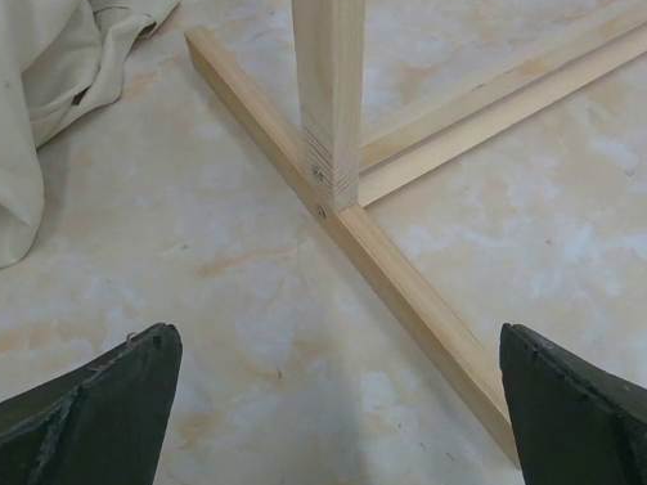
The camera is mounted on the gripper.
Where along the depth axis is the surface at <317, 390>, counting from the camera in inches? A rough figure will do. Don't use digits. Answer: Nine inches.
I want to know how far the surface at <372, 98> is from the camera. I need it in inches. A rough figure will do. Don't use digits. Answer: Twelve inches.
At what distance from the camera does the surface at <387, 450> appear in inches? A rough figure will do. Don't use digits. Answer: Eight inches.
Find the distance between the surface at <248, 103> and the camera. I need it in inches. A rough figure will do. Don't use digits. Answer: Eleven inches.
